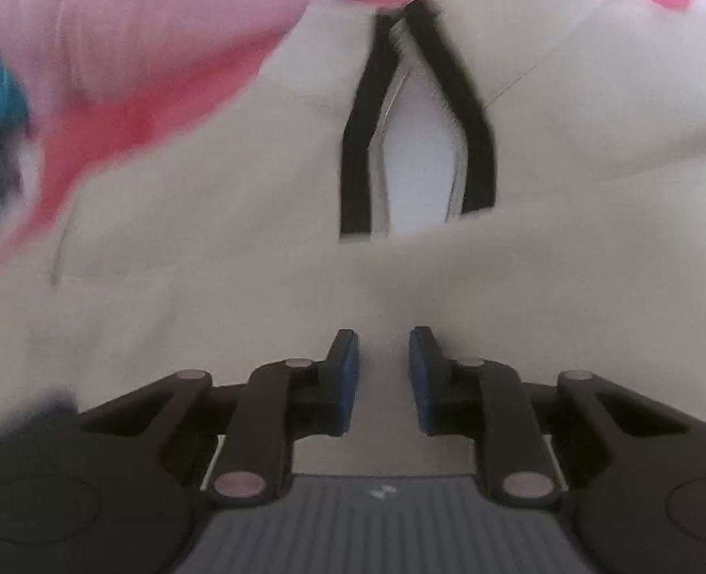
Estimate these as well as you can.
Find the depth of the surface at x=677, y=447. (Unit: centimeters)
About 6.0 cm
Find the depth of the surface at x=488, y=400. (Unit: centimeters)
About 8.5 cm
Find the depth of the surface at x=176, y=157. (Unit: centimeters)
About 24.8 cm
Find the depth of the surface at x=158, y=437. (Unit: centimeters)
About 7.1 cm
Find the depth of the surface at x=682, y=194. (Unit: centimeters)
About 12.3 cm
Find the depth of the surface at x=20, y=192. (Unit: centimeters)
About 40.8 cm
